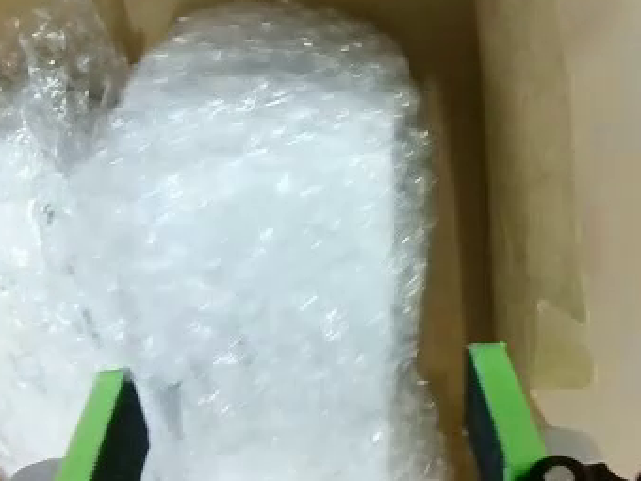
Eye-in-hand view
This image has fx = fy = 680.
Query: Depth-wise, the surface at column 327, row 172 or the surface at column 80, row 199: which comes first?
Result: The surface at column 327, row 172.
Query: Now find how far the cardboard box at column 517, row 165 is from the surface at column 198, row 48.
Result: ~7.2 centimetres.
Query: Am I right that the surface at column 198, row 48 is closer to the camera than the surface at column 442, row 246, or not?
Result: Yes.
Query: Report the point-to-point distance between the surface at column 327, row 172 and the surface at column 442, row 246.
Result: ~10.1 centimetres.
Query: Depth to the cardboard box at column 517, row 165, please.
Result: ~14.4 centimetres.
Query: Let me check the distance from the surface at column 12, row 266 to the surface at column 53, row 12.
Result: ~6.7 centimetres.
